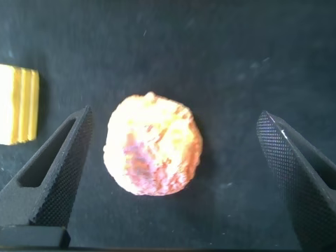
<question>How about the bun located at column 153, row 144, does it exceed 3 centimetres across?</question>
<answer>Yes.</answer>
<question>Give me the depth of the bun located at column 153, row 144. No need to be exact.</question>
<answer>15 centimetres.</answer>
